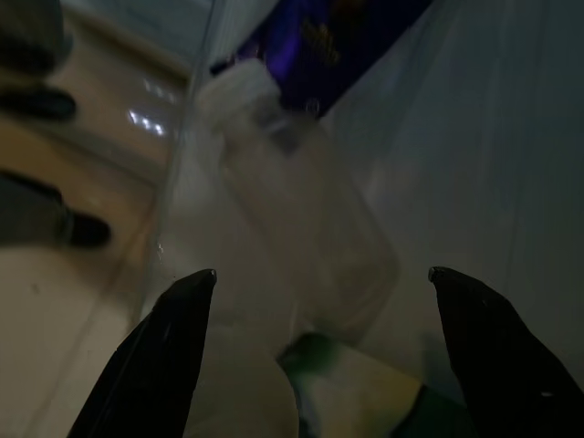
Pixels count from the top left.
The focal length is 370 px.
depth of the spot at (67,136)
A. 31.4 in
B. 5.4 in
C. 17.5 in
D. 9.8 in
A

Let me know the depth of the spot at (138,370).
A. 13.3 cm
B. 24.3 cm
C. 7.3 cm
C

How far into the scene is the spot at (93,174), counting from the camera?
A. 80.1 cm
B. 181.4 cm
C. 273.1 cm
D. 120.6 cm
A

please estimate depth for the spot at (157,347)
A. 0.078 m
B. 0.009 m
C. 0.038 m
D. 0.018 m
A

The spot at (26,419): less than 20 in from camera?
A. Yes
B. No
B

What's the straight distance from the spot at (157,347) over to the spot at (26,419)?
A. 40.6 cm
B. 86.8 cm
B

